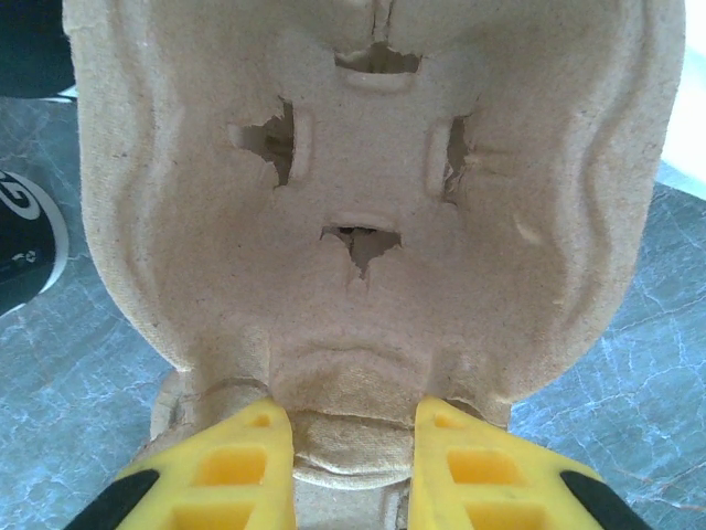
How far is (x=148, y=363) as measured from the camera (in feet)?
0.69

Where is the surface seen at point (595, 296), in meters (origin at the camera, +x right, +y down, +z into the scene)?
(0.044, 0.006, 0.079)

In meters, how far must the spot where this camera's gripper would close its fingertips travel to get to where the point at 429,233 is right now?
0.05

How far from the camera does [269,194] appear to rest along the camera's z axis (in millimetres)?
112

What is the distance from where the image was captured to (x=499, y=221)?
0.10 meters

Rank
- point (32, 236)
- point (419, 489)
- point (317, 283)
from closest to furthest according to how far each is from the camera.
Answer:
1. point (419, 489)
2. point (317, 283)
3. point (32, 236)

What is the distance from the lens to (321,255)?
10.6 centimetres

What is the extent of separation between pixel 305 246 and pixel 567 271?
60 millimetres

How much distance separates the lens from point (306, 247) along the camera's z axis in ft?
0.36

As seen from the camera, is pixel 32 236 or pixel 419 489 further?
pixel 32 236

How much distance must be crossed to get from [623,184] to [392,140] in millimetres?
57

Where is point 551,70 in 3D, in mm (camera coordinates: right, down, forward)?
(37, -37, 82)

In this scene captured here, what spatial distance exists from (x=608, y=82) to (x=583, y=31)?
1.1 centimetres

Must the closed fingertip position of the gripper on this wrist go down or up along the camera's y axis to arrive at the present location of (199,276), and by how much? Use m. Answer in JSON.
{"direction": "up", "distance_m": 0.032}

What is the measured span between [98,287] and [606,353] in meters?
0.25

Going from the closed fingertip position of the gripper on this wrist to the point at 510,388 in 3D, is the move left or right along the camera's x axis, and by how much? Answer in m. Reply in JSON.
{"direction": "right", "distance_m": 0.030}

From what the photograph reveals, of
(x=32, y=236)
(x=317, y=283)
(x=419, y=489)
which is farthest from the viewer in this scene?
(x=32, y=236)

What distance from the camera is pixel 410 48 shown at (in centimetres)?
10.3

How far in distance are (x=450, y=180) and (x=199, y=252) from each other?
0.216 feet

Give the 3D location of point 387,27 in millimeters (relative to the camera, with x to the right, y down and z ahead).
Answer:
(7, -53, 96)

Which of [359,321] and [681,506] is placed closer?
[359,321]

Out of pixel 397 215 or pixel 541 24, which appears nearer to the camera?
pixel 541 24

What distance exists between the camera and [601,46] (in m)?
0.07

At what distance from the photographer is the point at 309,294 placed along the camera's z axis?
0.10 metres

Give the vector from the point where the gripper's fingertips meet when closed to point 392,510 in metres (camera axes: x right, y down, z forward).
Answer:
(0.007, 0.020, 0.002)

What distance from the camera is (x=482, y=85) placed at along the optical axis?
10.4 cm

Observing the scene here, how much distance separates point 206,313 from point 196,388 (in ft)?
0.05
